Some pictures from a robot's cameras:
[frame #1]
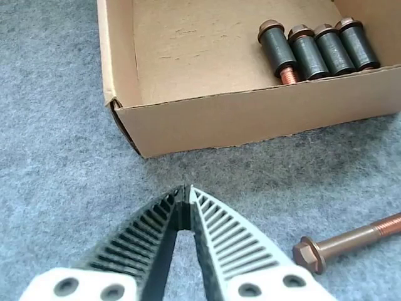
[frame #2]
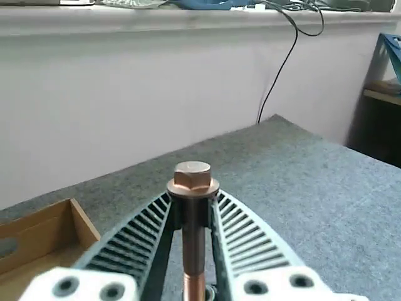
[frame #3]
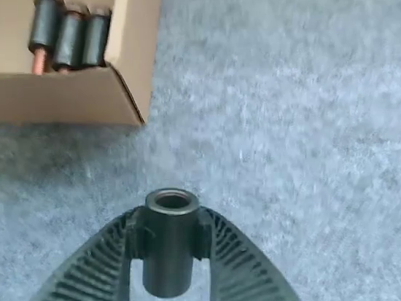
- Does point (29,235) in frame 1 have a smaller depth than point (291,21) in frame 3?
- Yes.
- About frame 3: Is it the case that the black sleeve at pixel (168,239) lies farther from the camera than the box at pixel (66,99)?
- No.
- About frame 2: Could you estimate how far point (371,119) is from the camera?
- Approximately 126.9cm.
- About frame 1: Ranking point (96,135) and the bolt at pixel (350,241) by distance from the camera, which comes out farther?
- Point (96,135).
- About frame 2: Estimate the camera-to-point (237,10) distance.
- Approximately 51.0cm.
